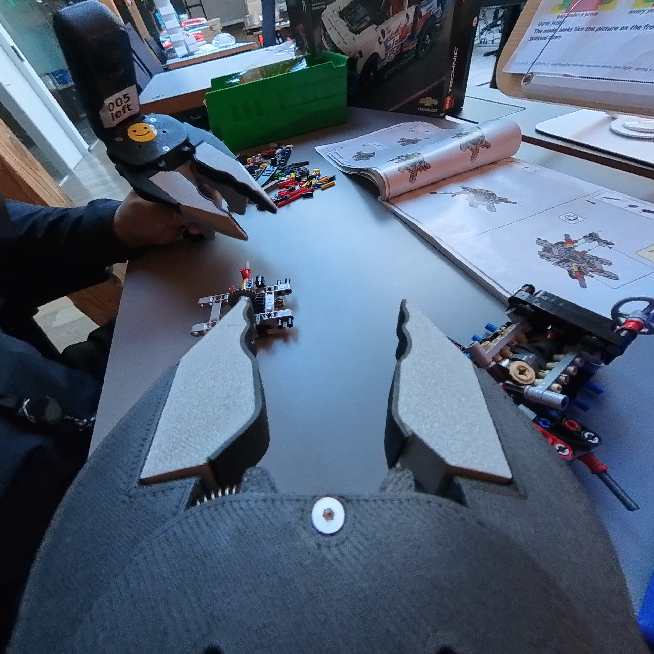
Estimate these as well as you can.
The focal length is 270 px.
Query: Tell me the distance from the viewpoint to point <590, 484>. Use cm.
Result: Approximately 13.8 cm
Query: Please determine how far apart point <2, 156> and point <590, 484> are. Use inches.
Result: Approximately 47.8 in
